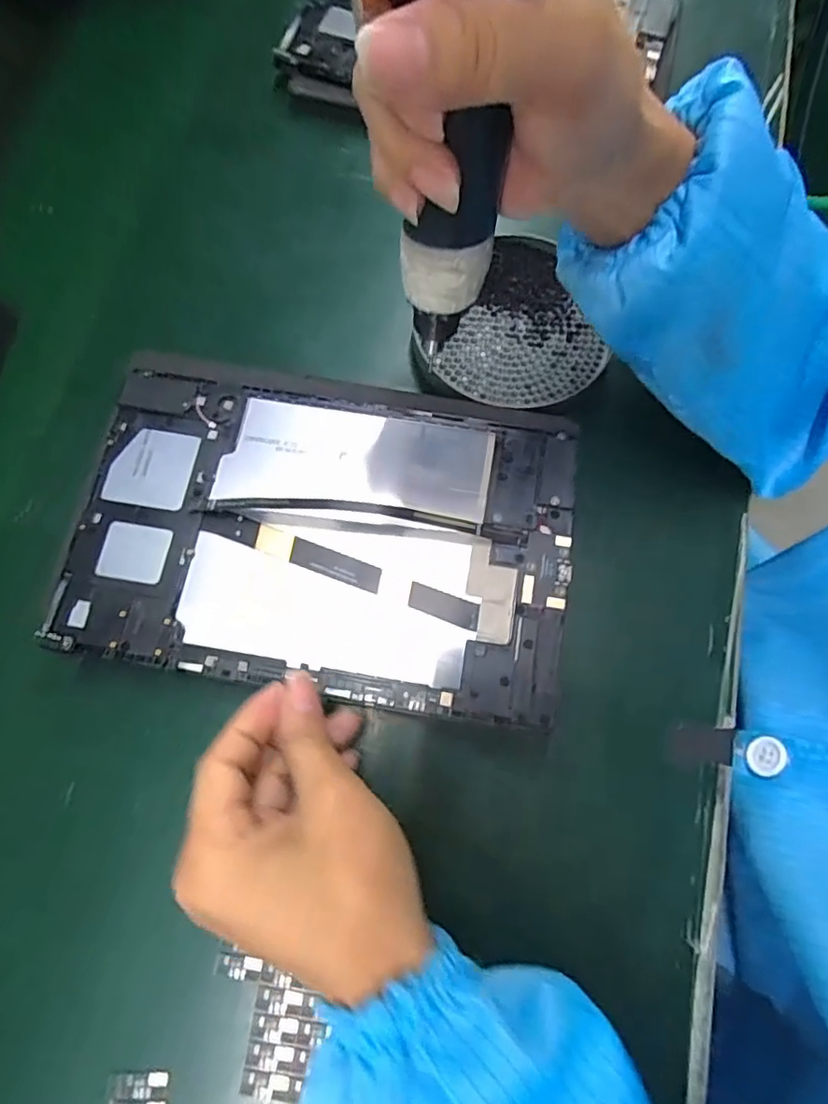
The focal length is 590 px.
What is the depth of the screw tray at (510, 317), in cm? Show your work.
Endpoints: (410, 354), (611, 354)
Actual span ≈ 11.6 cm
Span in the image = 611 − 410 = 201 px
Distance from the camera = focal length × actual span ÷ span in the image = 590 × 11.6 ÷ 201 = 34.0 cm
